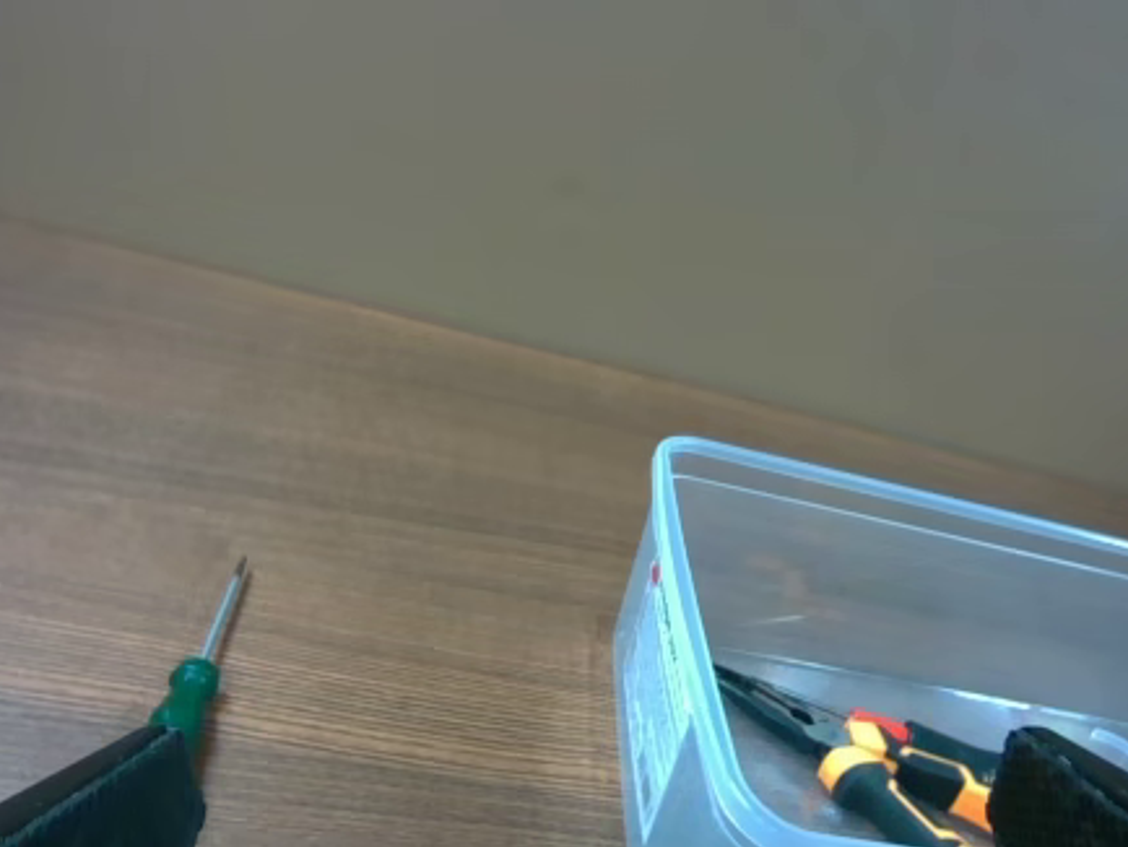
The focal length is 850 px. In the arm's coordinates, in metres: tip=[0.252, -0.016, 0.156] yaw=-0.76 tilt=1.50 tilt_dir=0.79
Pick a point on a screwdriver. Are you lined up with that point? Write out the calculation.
Screwdriver: pixel (193, 684)
Spot straight below the gripper: below the picture
Error right in the picture ≈ -0.093 m
Error up in the picture ≈ 0.137 m
Picture right, in the arm's axes = (cos(yaw), sin(yaw)) = (cos(-0.76), sin(-0.76)) = (0.725, -0.689)
Picture up, in the arm's axes = (-sin(yaw), cos(yaw)) = (0.689, 0.725)
Move = error right × picture right + error up × picture up = -0.093 × (0.725, -0.689) + 0.137 × (0.689, 0.725) = (0.027, 0.163) m
New position = tip + move = (0.252, -0.016) + (0.027, 0.163) = (0.279, 0.147) m
Distance to move = √(0.027² + 0.163²) = 0.165 m
Lined up (within 0.02 m)? 0.165 ≥ 0.02, so no
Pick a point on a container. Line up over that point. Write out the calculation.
Container: pixel (944, 611)
Spot straight below the gripper: below the picture
Error right in the picture ≈ 0.200 m
Error up in the picture ≈ 0.234 m
Picture right, in the arm's axes = (cos(yaw), sin(yaw)) = (cos(-0.76), sin(-0.76)) = (0.725, -0.689)
Picture up, in the arm's axes = (-sin(yaw), cos(yaw)) = (0.689, 0.725)
Move = error right × picture right + error up × picture up = 0.200 × (0.725, -0.689) + 0.234 × (0.689, 0.725) = (0.306, 0.032) m
New position = tip + move = (0.252, -0.016) + (0.306, 0.032) = (0.558, 0.016) m
Distance to move = √(0.306² + 0.032²) = 0.308 m
Lined up to begin with (within 0.02 m)? 0.308 ≥ 0.02, so no
